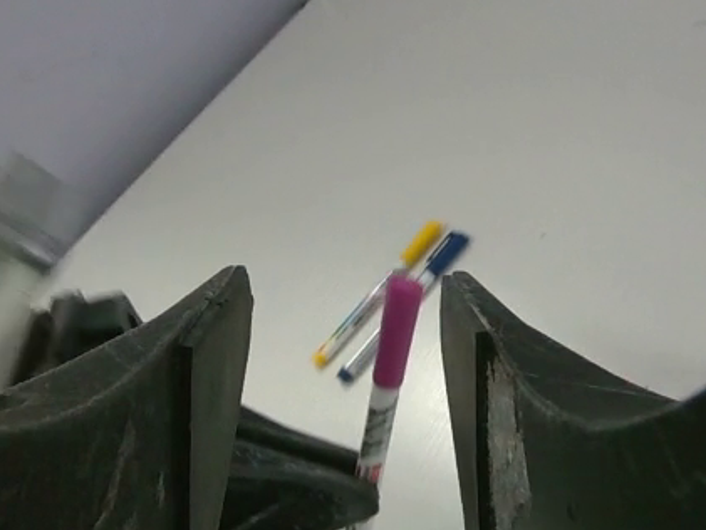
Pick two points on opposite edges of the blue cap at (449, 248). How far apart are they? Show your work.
True size ≈ 4.0 cm
Edges: (429, 273), (463, 233)
Size in the image = sqrt((463 - 429)^2 + (273 - 233)^2) = 52 px
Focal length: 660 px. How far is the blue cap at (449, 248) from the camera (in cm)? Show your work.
Distance = focal length * true size / size in the image = 660 * 4.0 / 52 = 50.8 cm
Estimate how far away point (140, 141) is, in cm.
79.3
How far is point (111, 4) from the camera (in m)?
0.729
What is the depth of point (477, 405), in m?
0.093
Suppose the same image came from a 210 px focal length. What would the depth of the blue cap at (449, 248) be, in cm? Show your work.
Distance = focal length * true size / size in the image = 210 * 4.0 / 52 = 16.2 cm
